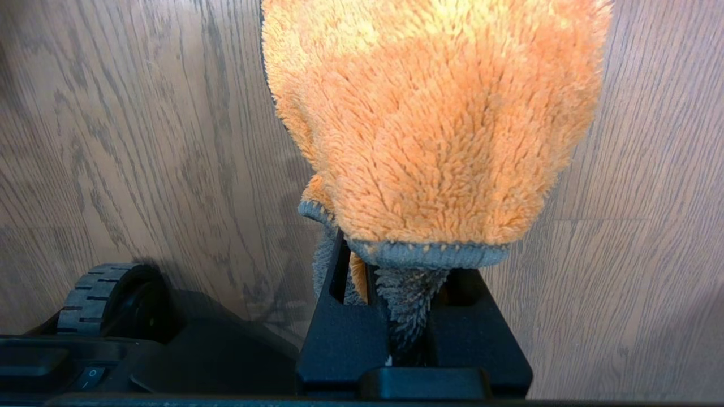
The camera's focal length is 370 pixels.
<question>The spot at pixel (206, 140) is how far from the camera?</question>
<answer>43.7 cm.</answer>
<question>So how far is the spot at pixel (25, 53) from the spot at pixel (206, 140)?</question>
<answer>21.4 cm.</answer>
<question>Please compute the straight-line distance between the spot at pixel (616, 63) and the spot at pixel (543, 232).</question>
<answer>20.1 cm.</answer>
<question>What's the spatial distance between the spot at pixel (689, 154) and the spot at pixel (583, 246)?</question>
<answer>15.2 cm.</answer>
